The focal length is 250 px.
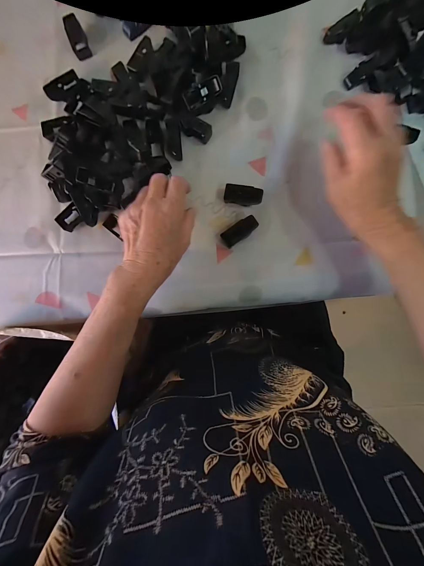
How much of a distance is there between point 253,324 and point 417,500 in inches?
10.93

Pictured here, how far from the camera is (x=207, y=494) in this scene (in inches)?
7.05

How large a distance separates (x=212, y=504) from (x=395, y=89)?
0.482 metres

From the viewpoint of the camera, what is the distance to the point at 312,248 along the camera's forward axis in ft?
1.123

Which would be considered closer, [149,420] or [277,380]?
[149,420]

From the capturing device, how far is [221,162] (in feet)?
1.130

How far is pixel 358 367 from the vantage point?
709 millimetres

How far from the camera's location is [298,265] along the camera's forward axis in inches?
13.77

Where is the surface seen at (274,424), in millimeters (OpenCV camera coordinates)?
(60, 136, 245)

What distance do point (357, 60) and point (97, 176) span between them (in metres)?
0.375

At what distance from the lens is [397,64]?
32.0 cm

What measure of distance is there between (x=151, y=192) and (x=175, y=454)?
0.865 feet

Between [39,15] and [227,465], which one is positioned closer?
[227,465]

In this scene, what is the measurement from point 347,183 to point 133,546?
0.349 metres

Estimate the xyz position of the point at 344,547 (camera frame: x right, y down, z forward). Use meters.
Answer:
(0.080, 0.159, 0.156)

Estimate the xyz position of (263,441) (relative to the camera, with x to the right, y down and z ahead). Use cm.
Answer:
(4.6, 14.1, 22.8)

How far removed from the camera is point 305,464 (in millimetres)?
206

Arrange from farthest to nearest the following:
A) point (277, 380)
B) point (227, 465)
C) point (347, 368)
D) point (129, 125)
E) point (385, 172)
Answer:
point (347, 368) → point (129, 125) → point (277, 380) → point (385, 172) → point (227, 465)

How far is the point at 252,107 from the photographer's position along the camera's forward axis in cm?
34.0

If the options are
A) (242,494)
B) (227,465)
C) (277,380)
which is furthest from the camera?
(277,380)

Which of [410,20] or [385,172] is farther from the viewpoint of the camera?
[410,20]

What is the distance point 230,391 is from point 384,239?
23.2 centimetres

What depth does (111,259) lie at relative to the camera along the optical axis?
1.172ft
